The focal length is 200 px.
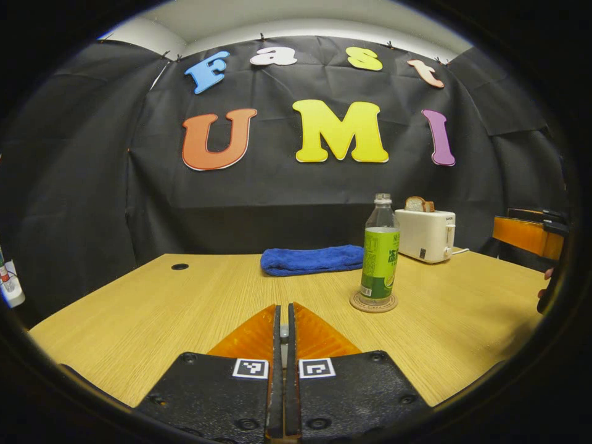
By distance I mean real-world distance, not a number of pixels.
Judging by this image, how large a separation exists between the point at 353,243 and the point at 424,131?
0.614m

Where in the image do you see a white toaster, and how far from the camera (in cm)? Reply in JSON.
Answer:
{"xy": [426, 234], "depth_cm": 44.3}

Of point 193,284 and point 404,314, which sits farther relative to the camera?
point 193,284

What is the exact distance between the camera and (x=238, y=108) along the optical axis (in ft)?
2.069

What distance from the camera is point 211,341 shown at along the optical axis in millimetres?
191

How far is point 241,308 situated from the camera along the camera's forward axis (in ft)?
0.946

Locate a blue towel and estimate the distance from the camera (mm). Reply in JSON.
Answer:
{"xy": [311, 259], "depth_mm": 495}

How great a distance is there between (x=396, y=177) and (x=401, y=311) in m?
0.546

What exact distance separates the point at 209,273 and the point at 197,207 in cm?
29.4

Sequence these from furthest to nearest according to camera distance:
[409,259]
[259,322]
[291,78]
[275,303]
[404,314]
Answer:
[291,78]
[409,259]
[275,303]
[404,314]
[259,322]

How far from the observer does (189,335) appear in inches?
7.58

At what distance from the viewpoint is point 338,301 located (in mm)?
311

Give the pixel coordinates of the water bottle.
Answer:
[380,259]

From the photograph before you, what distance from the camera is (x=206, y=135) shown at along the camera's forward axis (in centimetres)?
62.7

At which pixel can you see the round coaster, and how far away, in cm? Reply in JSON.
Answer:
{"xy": [374, 303], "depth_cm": 27.9}

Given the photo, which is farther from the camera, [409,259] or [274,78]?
[274,78]

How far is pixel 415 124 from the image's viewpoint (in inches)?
23.94

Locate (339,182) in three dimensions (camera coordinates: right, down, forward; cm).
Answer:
(14.5, -14.7, 62.9)

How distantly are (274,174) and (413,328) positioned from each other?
595 mm

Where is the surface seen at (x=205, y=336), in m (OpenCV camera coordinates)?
(-0.118, 0.173, 0.199)

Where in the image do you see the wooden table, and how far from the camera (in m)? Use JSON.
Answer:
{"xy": [184, 308], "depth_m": 0.264}

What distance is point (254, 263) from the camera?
0.541 metres
